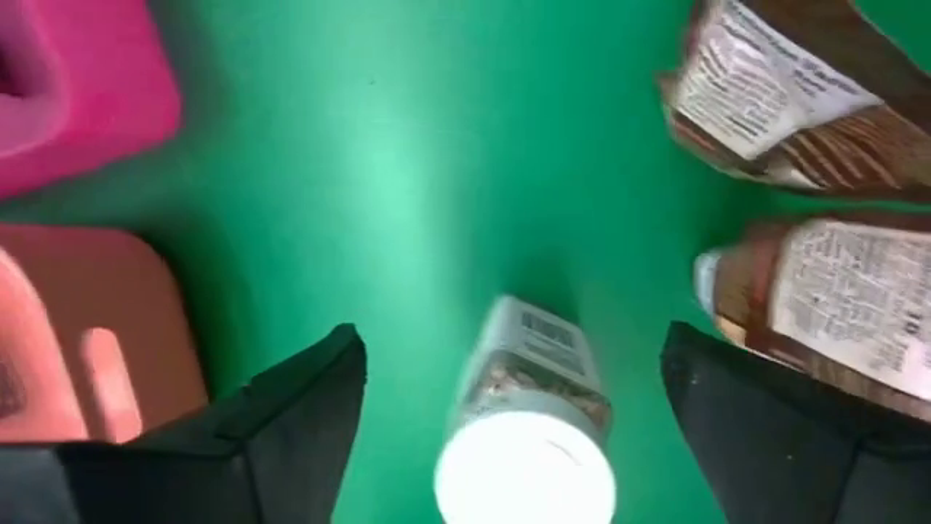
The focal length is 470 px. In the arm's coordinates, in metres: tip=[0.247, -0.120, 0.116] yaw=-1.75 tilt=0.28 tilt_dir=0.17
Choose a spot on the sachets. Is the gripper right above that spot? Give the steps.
Sachets: pixel (815, 304)
Spot straight below the gripper: (516, 286)
Gap right in the image: about 0.096 m
Gap up in the image: about 0.003 m
Image right, in the arm's axes = (cos(yaw), sin(yaw)) = (cos(-1.75), sin(-1.75)) = (-0.178, -0.984)
Image up, in the arm's axes = (-sin(yaw), cos(yaw)) = (0.984, -0.178)
Move = gap right * image right + gap up * image up = 0.096 * (-0.178, -0.984) + 0.003 * (0.984, -0.178) = (-0.014, -0.095) m
Goal = tip + move = (0.247, -0.120) + (-0.014, -0.095) = (0.233, -0.215) m
Length of the move = sqrt((-0.014)^2 + (-0.095)^2) = 0.096 m
Lined up (within 0.02 m)? 0.096 >= 0.02, so no
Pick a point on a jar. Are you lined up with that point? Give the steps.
Jar: pixel (525, 422)
Spot straight below the gripper: (516, 286)
Gap right in the image: about 0.004 m
Gap up in the image: about -0.021 m
Image right, in the arm's axes = (cos(yaw), sin(yaw)) = (cos(-1.75), sin(-1.75)) = (-0.178, -0.984)
Image up, in the arm's axes = (-sin(yaw), cos(yaw)) = (0.984, -0.178)
Move = gap right * image right + gap up * image up = 0.004 * (-0.178, -0.984) + (-0.021) * (0.984, -0.178) = (-0.021, 0.000) m
Goal = tip + move = (0.247, -0.120) + (-0.021, 0.000) = (0.226, -0.120) m
Length of the move = sqrt((-0.021)^2 + 0.000^2) = 0.021 m
Lined up (within 0.02 m)? 0.021 >= 0.02, so no
